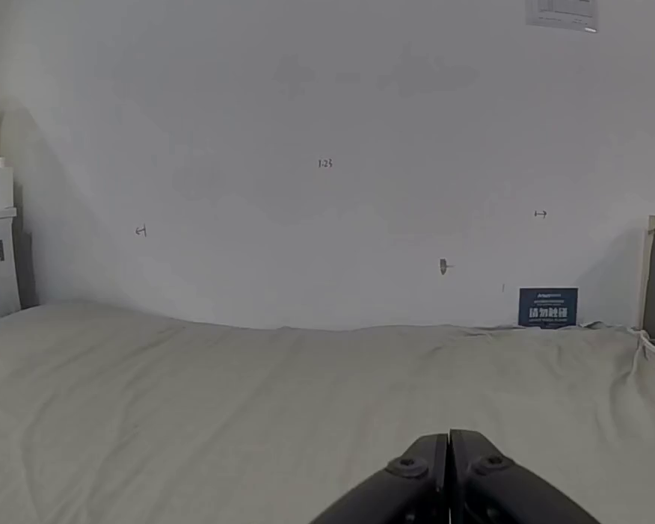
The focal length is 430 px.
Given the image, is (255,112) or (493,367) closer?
(493,367)

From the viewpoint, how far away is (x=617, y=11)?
2.957 feet

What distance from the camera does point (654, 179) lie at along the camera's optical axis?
0.95 metres

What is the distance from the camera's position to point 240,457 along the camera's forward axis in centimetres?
58.6

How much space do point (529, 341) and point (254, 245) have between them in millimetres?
817

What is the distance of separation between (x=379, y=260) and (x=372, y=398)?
51.2 cm

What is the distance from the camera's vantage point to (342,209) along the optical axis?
1.20 meters

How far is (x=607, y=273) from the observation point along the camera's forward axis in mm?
1031

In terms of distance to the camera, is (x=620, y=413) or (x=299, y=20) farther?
(x=299, y=20)

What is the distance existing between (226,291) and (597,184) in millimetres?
1151

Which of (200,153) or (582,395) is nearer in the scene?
(582,395)

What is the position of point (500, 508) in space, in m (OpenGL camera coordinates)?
(0.029, -0.047, -0.066)

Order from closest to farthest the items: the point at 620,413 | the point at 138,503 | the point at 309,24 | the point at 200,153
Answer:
the point at 138,503 < the point at 620,413 < the point at 309,24 < the point at 200,153

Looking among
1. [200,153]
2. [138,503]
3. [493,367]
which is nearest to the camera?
[138,503]

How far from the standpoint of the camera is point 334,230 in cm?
120.8

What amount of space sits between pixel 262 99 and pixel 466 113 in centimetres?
59.1

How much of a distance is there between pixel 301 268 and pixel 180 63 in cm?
76.8

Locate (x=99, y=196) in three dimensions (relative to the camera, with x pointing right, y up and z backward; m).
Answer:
(-0.829, 0.216, -1.408)

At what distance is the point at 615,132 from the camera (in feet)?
3.17

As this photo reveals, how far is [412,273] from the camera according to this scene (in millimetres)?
1172

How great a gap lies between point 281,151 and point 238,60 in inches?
12.77

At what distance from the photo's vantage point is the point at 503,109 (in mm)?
1044

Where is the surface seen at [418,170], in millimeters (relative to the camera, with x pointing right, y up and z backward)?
(242, 253, -1128)
